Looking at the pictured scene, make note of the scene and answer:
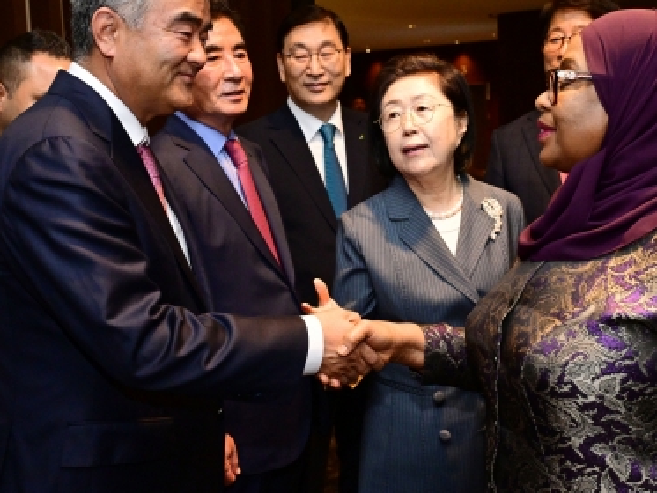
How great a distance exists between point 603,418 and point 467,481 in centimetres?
83

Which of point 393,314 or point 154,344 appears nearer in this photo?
point 154,344

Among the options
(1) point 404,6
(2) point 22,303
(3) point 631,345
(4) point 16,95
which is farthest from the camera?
(1) point 404,6

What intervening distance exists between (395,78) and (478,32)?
1710 cm

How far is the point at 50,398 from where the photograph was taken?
1509mm

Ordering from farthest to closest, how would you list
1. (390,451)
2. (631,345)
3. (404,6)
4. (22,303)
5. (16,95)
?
(404,6)
(16,95)
(390,451)
(22,303)
(631,345)

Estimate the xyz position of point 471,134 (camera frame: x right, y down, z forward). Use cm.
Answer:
(43, -34, 251)

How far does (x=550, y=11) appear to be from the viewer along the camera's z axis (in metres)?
3.04

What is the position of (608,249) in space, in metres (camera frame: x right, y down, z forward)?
(0.47, 0.00, 1.38)

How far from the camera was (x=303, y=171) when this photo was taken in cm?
303

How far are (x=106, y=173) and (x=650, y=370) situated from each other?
968 mm

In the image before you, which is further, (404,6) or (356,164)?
(404,6)

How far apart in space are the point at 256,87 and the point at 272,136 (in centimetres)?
149

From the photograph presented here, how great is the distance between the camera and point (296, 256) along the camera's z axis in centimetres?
297

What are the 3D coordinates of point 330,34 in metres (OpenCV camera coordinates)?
(0.01, -0.82, 3.24)

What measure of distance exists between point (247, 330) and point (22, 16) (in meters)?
2.55

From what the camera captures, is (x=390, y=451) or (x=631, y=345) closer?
(x=631, y=345)

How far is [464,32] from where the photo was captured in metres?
18.6

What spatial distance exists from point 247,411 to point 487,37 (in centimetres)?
1900

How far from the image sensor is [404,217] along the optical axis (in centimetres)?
226

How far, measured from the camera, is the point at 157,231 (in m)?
1.59

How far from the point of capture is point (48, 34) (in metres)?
2.87

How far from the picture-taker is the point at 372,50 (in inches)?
863
